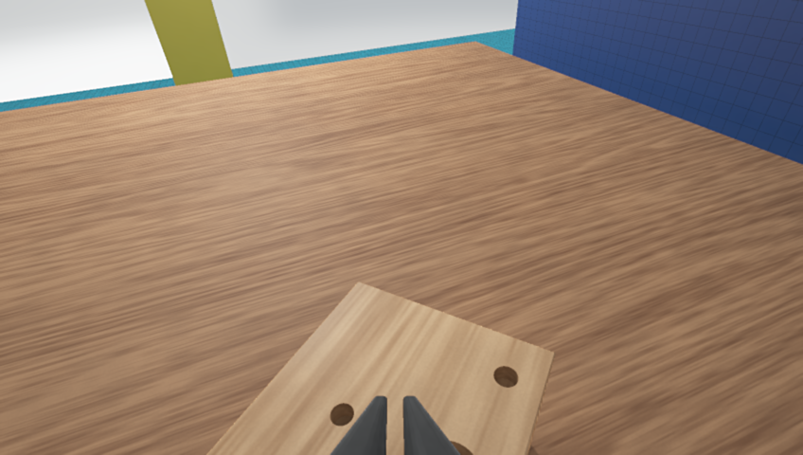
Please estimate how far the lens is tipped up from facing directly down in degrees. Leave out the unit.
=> 54
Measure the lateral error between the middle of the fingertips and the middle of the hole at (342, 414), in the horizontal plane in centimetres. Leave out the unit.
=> 2
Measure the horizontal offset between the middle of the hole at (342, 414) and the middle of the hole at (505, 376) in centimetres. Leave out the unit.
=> 5
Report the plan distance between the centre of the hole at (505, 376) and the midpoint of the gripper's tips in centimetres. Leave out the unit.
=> 4
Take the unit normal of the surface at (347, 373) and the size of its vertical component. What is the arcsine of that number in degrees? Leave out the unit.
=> 90
